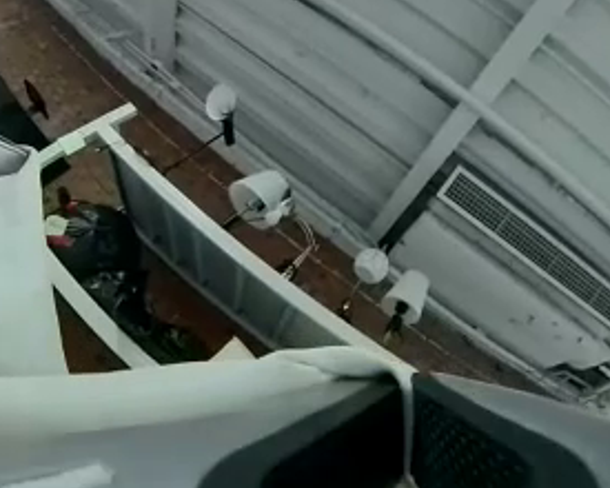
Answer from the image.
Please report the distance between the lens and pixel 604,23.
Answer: 71 centimetres.
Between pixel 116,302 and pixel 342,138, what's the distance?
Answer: 142 centimetres.
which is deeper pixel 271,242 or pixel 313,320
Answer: Pixel 271,242.
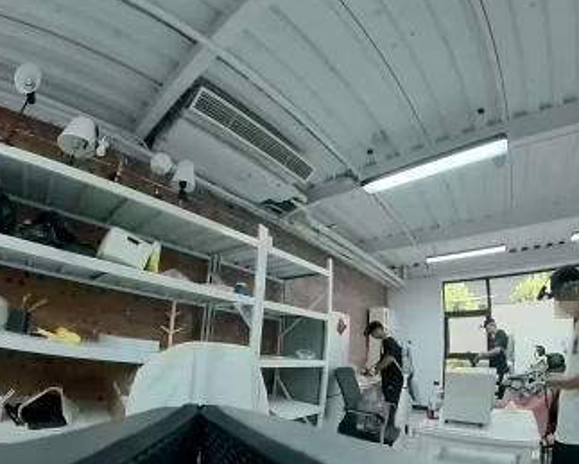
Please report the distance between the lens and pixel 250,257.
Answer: 233 centimetres.
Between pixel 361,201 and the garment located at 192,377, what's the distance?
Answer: 317 centimetres.
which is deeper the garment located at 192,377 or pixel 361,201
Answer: Pixel 361,201.
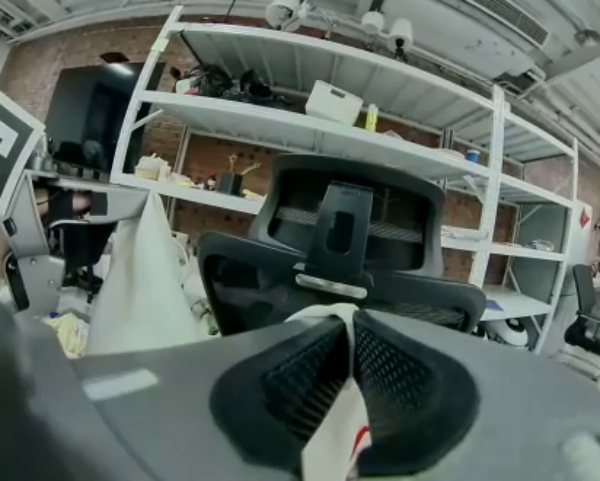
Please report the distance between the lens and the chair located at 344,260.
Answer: 26 centimetres.
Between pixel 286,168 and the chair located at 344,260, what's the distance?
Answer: 17 centimetres.
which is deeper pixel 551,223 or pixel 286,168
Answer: Pixel 551,223.
